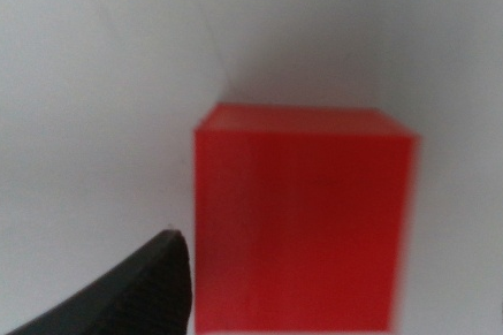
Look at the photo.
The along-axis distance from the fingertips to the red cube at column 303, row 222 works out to 1.4 cm.
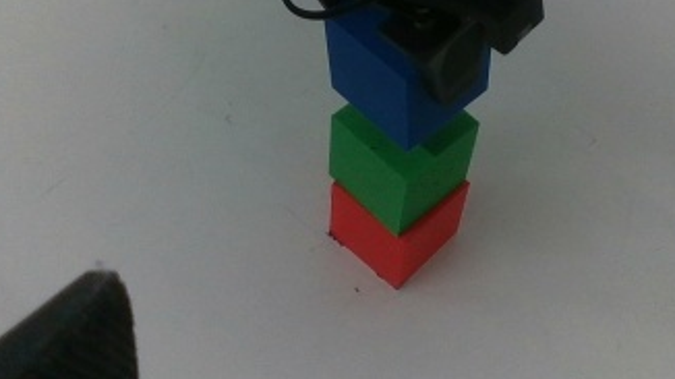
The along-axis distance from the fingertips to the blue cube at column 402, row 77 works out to 24.9 cm.
